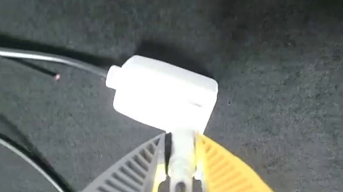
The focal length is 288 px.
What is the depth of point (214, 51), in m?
0.158
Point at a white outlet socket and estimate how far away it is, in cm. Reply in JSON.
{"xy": [163, 97], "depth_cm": 14.9}
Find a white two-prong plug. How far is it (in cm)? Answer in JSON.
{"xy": [181, 168], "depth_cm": 11.7}
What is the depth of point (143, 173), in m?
0.104
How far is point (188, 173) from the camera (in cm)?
11.6
